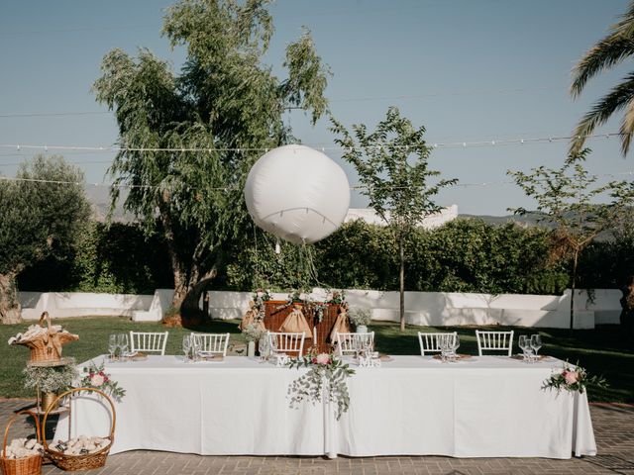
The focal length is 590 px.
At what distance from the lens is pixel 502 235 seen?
2209 cm

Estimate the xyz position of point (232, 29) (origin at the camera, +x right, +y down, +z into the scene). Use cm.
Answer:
(-277, -682, 1931)

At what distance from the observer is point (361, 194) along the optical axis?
64.2 feet

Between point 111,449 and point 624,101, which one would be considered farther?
point 624,101

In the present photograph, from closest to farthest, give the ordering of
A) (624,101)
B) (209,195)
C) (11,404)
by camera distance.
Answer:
(11,404), (624,101), (209,195)

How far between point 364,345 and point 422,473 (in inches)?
69.1

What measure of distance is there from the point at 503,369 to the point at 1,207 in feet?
59.7

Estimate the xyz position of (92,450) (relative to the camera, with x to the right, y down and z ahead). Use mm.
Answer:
(-2423, 2306, 6375)

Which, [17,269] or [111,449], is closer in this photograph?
[111,449]

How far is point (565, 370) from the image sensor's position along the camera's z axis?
6887 millimetres

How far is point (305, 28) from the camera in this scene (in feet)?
61.2

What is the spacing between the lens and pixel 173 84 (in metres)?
19.5

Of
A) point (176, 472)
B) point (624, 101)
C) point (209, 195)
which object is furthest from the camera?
point (209, 195)

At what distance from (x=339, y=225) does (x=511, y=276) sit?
15284 millimetres

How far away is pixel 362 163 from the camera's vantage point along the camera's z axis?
19.4m

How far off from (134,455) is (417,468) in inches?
128

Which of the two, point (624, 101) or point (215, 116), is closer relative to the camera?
point (624, 101)

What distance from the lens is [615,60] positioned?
521 inches

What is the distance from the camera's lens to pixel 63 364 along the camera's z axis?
7516mm

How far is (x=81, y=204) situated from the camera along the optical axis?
2159cm

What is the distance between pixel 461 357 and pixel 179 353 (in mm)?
7872

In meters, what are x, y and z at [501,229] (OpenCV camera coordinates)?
(6.96, -0.32, 22.25)

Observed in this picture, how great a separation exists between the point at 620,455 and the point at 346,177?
4.76 m
